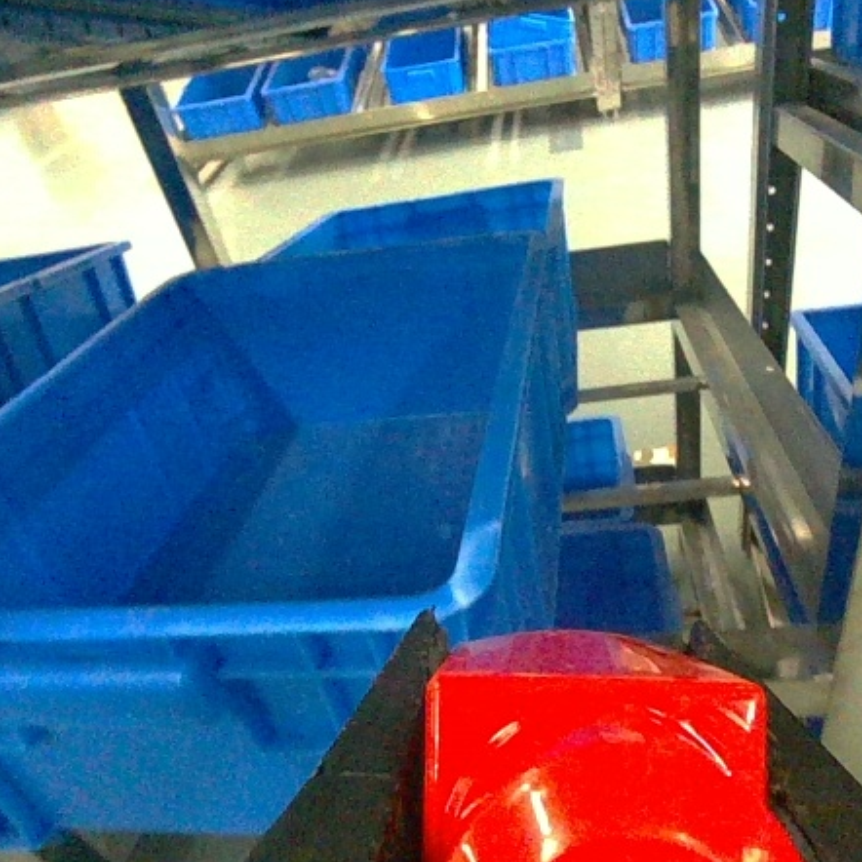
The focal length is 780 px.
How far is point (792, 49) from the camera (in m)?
0.85
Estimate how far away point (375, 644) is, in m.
0.28
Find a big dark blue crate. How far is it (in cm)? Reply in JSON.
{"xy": [207, 525], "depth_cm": 63.4}
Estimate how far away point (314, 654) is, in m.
0.28
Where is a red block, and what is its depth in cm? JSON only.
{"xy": [595, 777], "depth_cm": 6.5}
